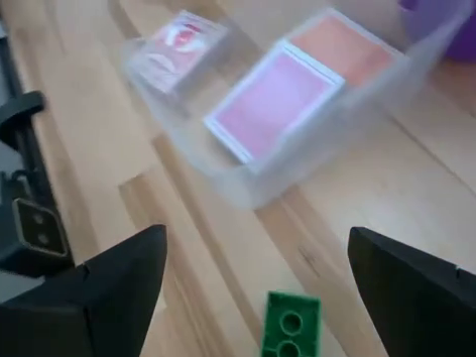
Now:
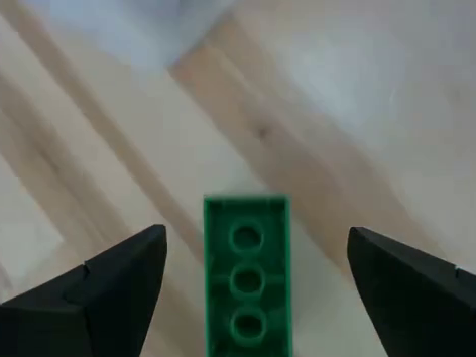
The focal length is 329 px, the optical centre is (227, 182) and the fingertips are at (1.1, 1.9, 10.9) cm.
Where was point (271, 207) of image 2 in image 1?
[309, 304]
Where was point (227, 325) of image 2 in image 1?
out of view
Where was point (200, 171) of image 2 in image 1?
[265, 277]
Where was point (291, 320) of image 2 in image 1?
out of view
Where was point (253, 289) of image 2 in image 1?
out of view
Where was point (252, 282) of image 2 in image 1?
[291, 355]
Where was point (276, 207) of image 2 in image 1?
[313, 304]
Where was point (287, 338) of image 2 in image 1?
out of view
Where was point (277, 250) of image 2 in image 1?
[311, 336]
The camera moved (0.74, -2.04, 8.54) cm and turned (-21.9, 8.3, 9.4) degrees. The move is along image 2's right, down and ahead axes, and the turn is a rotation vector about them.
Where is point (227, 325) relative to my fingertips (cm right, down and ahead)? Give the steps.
In image 1: out of view, so can't triangulate
Depth: about 12.0 cm
Right of the camera = (x - centre x) * depth / focal length = (227 - 227) * 12.0 / 329 = 0.0 cm
Down from the camera = (y - centre y) * depth / focal length = (325 - 182) * 12.0 / 329 = 5.2 cm
From the fingertips = (right, down, depth) - fingertips = (0.0, 5.2, 12.0) - (1.1, 1.9, 10.9) = (-1.1, 3.3, 1.1) cm
Between the fingers? no
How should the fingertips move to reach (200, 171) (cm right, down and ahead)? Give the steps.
In image 1: (265, 277)
Lens distortion: small
Corrected for the turn = (265, 277) rotated by (21.9, -8.3, -9.4) degrees = (221, 145)
Parallax in y = 145 - 171 = -26 px
Pixels from centre = 145 - 182 = -37 px
Depth = (focal length * move down - pixels from centre * move ahead) / parallax = (329 * (-2.04) - (-37) * 8.54) / (-26) = (-671.16 - (-315.98)) / (-26) = -355.18 / (-26) = 13.7 cm
Right of the camera = (x - centre x) * depth / focal length = (200 - 227) * 13.7 / 329 = -1.1 cm
Down from the camera = (y - centre y) * depth / focal length = (171 - 182) * 13.7 / 329 = -0.5 cm
From the fingertips = (right, down, depth) - fingertips = (-1.1, -0.5, 13.7) - (1.1, 1.9, 10.9) = (-2.2, -2.4, 2.8) cm
Between the fingers? no
